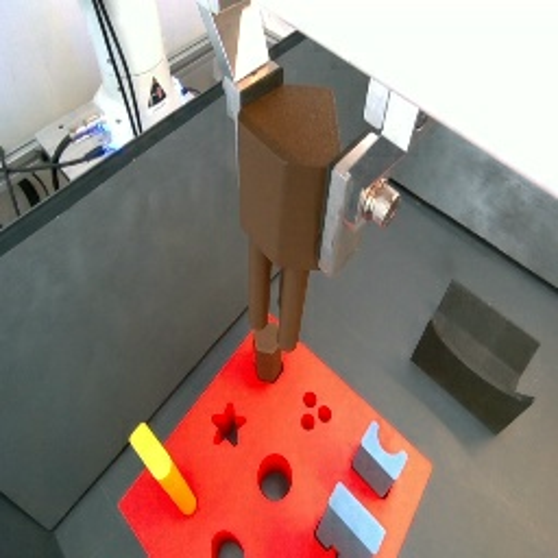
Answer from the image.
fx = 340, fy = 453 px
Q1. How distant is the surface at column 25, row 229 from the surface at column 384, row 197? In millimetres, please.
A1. 386

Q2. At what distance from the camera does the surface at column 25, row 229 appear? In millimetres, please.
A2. 354

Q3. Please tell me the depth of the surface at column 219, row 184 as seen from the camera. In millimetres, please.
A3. 474

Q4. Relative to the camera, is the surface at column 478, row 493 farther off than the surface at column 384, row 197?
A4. Yes

